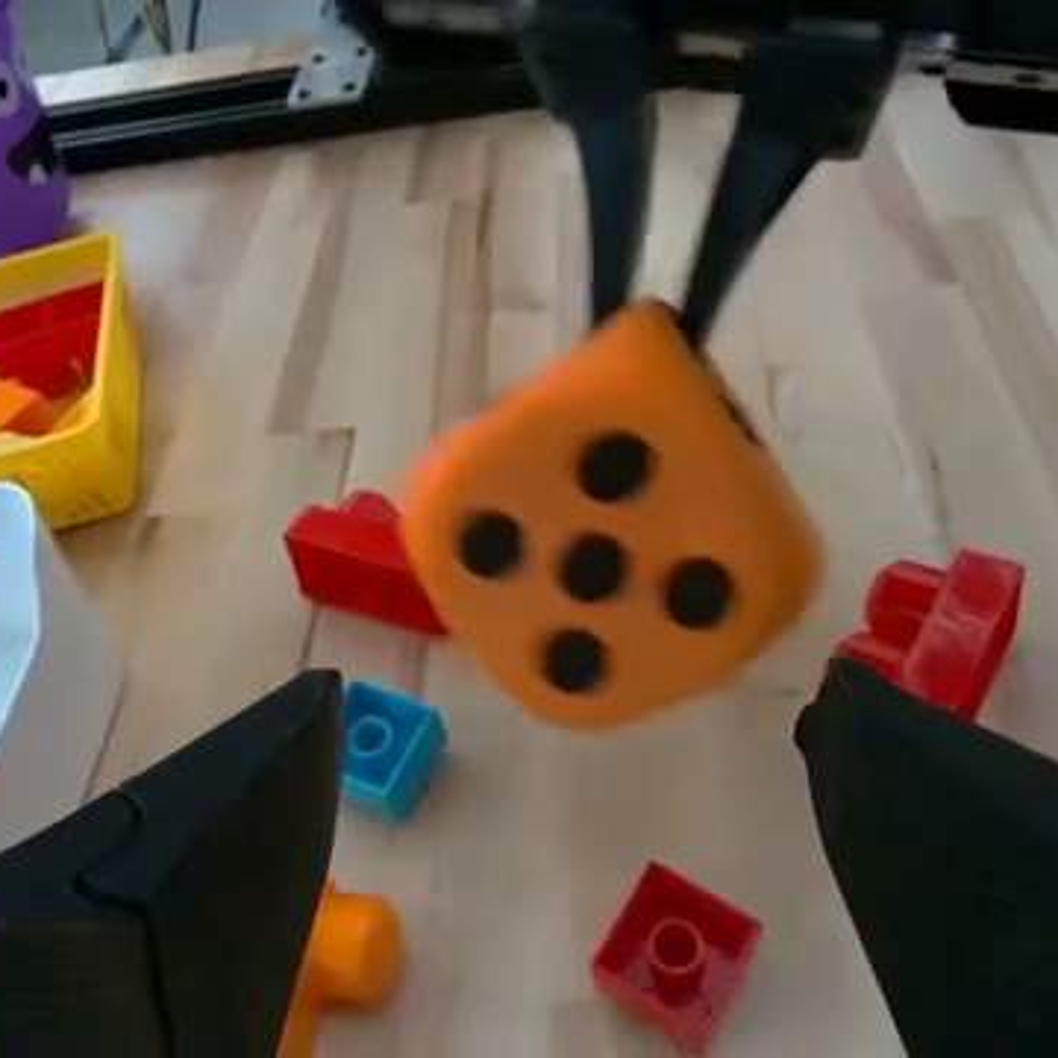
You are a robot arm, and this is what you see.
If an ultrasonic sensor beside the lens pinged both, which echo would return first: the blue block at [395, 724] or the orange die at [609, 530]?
the orange die
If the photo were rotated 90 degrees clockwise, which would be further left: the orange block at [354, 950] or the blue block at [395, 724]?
the orange block
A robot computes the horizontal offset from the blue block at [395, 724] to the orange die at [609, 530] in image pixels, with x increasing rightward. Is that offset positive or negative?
positive
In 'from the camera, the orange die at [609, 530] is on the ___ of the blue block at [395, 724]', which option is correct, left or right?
right
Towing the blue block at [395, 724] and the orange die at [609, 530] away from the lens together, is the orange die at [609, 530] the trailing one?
yes
